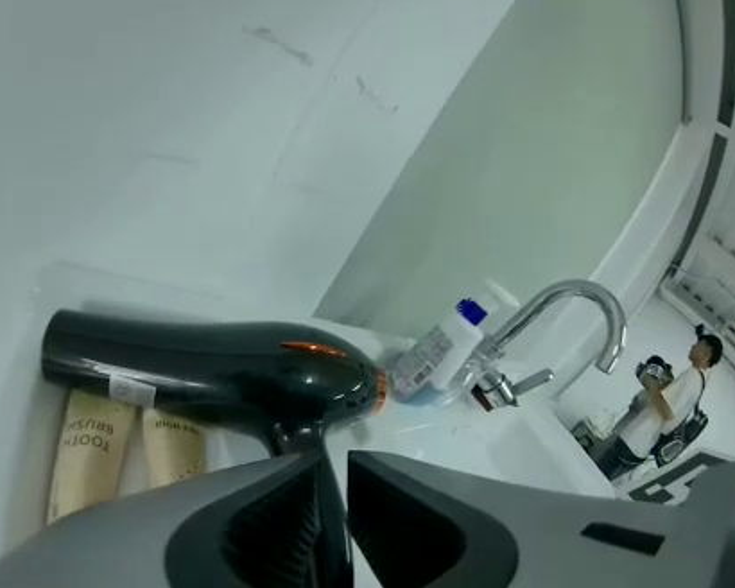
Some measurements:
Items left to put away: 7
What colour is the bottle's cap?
The bottle's cap is blue.
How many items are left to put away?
7 items
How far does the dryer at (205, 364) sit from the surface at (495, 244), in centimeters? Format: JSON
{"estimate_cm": 64.1}
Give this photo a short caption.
Hair dryer beside a bathroom sink
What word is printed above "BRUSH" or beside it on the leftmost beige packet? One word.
Tooth
